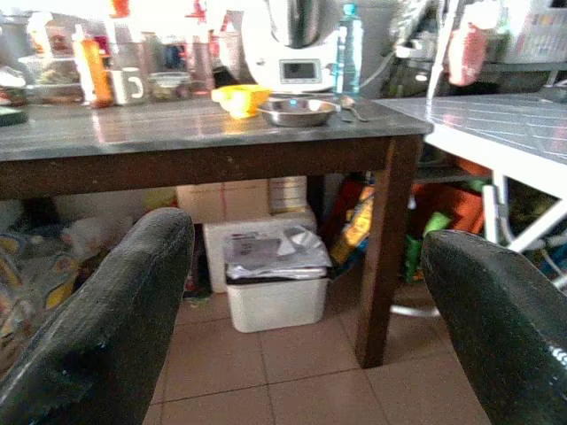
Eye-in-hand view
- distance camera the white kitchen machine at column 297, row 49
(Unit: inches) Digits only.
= 40.3
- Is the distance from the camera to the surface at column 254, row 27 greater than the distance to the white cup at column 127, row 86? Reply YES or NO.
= YES
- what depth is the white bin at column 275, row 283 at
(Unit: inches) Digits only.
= 41.3
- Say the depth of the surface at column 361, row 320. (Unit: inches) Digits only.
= 38.4
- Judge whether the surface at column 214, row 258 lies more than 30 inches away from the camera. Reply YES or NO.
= YES
